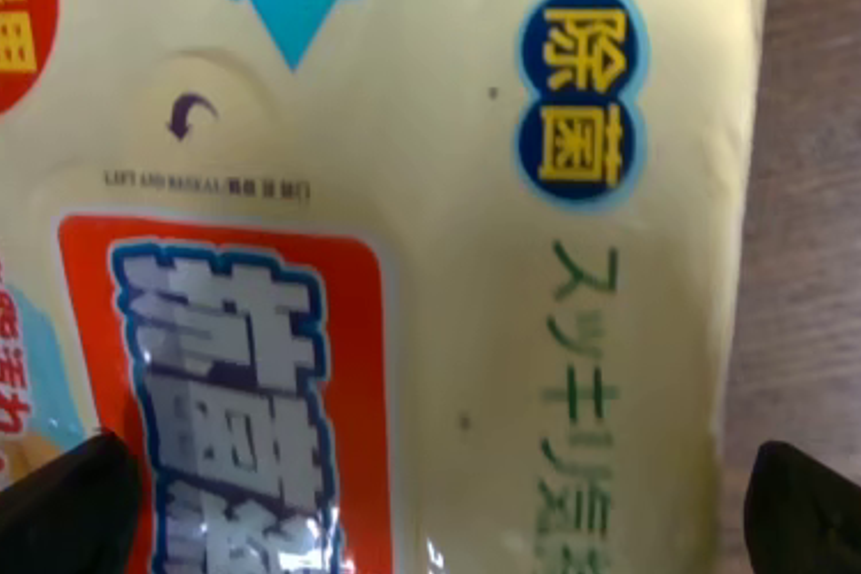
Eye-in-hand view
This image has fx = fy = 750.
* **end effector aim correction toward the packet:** left by 0.01m; up by 0.05m
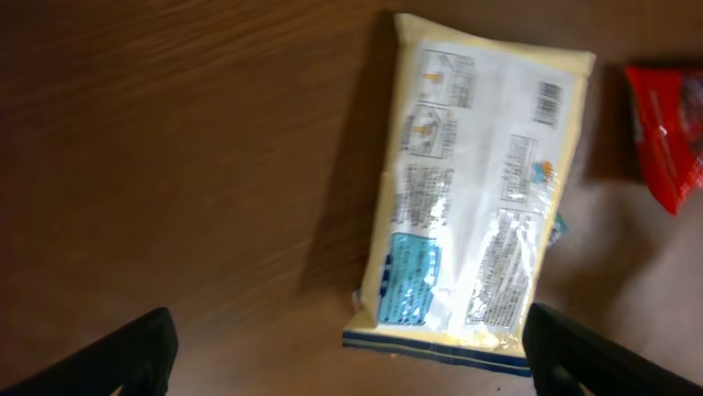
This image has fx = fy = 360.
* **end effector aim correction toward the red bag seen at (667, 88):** right by 0.23m; up by 0.03m
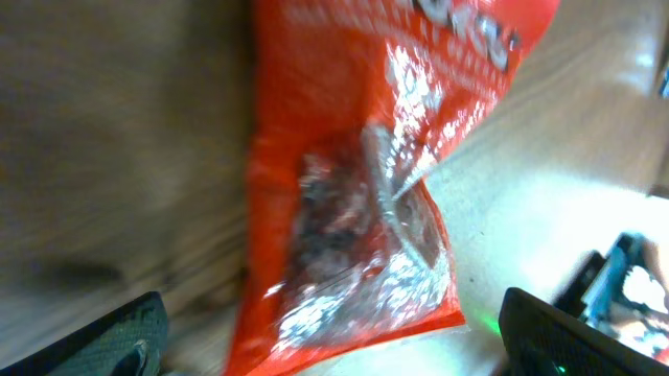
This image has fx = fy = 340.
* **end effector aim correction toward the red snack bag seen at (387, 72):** right by 0.01m; up by 0.06m
